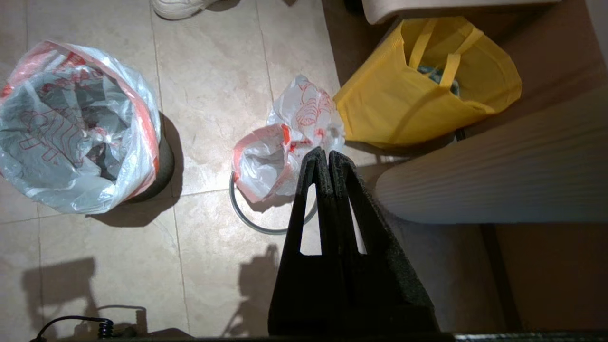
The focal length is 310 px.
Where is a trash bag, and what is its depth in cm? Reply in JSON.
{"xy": [81, 119], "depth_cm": 64.1}
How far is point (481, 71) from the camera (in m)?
0.701
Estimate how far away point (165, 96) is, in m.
0.831
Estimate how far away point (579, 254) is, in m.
0.679
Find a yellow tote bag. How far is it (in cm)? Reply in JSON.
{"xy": [400, 109], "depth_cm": 66.4}
